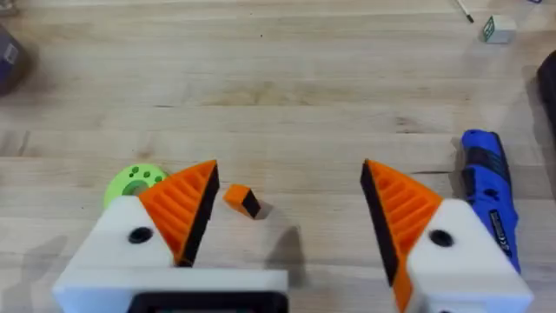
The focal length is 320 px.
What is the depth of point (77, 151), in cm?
48.4
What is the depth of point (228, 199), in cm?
35.2
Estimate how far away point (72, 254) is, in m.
0.420
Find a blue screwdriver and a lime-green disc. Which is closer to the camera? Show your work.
Blue screwdriver: at (489, 196), depth ≈ 37.6 cm
Lime-green disc: at (134, 182), depth ≈ 43.5 cm
Comparison: 37.6 < 43.5
Answer: blue screwdriver
